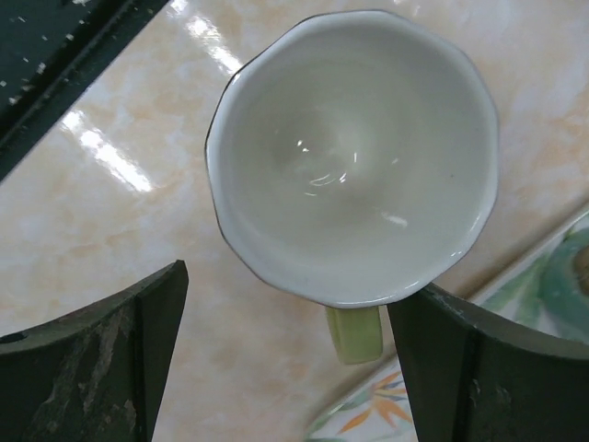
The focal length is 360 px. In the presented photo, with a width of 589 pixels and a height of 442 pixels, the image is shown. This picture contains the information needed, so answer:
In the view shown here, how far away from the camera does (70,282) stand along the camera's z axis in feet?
0.72

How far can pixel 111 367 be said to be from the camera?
0.283ft

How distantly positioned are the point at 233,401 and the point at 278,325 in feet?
0.21

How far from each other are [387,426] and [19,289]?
0.848 ft

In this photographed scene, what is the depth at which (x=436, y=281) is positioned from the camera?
0.23 metres

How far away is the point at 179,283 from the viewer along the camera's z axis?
0.461 ft

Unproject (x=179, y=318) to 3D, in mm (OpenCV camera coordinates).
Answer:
(-45, 37, 140)

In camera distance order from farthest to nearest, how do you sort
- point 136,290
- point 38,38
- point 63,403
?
1. point 38,38
2. point 136,290
3. point 63,403

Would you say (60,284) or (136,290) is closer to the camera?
(136,290)

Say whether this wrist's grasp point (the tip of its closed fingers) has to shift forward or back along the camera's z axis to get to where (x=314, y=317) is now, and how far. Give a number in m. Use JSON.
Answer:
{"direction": "forward", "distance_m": 0.085}

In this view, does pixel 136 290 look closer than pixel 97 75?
Yes

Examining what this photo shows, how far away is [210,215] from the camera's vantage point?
214mm

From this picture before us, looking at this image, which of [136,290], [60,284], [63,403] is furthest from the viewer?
[60,284]

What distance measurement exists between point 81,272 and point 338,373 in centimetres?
17.7

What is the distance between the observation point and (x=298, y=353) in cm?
24.0

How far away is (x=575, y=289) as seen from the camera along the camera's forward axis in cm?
20.3

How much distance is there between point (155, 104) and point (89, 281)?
11.4 centimetres

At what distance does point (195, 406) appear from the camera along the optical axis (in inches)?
9.64

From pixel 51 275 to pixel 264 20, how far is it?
194 mm

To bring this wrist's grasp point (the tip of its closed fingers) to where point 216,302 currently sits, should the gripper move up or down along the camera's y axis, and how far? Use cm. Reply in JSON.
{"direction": "down", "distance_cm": 2.9}

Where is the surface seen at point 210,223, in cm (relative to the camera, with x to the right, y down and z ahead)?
(-5.0, 0.0, 21.5)

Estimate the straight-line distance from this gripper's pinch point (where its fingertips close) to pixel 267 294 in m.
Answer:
0.08

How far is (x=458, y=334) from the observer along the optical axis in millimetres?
86

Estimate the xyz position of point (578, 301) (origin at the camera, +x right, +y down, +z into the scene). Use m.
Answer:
(0.160, 0.044, 0.200)

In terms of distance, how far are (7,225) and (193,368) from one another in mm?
142

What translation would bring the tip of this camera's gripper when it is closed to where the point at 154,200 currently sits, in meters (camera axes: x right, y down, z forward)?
(-0.078, -0.034, 0.061)

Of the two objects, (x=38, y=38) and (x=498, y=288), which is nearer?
(x=38, y=38)
